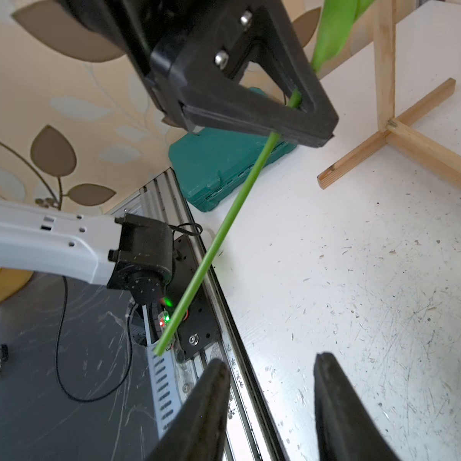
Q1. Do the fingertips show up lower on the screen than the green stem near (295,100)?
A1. Yes.

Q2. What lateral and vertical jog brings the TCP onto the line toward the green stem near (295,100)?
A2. 14 mm to the right; 82 mm up.

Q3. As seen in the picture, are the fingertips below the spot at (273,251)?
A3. Yes.

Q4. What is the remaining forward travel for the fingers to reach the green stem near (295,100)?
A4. Approximately 85 mm.

